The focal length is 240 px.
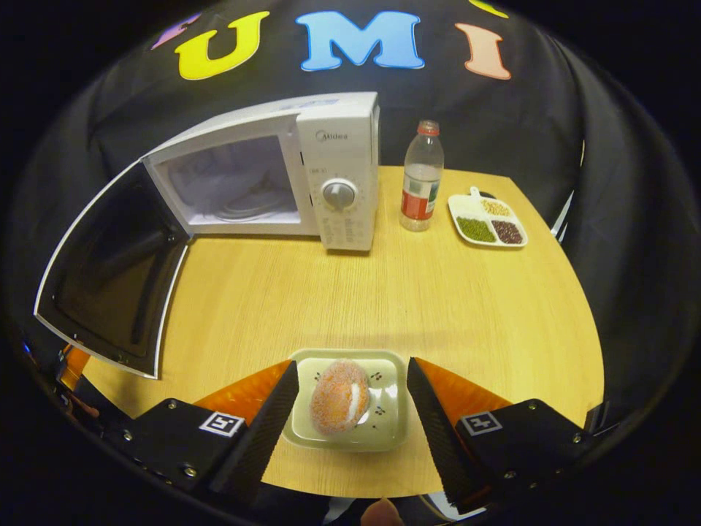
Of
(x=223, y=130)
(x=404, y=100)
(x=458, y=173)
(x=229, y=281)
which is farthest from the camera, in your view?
(x=458, y=173)

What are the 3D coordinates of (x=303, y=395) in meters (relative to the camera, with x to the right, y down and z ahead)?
(-0.057, 0.179, 0.233)

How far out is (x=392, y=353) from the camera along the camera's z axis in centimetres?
25.3

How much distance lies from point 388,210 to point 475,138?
14.94 inches

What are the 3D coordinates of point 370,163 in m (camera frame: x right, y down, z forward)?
(0.023, -0.130, 0.246)

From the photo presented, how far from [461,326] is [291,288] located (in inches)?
9.89

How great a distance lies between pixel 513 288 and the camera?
1.003 feet

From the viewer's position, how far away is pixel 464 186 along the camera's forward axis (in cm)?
51.4

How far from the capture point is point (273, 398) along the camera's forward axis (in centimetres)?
9.2

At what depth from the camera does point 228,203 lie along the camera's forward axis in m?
0.44

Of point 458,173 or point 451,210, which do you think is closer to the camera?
point 451,210

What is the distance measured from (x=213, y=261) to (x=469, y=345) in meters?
0.46

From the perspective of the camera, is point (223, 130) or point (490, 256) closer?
point (223, 130)

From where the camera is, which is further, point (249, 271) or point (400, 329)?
point (249, 271)

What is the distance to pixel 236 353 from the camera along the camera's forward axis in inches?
10.60

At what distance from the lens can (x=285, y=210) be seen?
409 mm

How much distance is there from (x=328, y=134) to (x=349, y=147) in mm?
28

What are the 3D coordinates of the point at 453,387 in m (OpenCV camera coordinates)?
(0.055, 0.075, 0.099)

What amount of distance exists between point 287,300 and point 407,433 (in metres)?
0.26

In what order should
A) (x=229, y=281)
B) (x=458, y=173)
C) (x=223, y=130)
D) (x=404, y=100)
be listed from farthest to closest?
1. (x=458, y=173)
2. (x=404, y=100)
3. (x=229, y=281)
4. (x=223, y=130)

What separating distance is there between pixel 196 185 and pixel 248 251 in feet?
0.73

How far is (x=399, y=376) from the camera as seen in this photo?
24.0 centimetres

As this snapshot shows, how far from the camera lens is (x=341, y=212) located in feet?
1.01
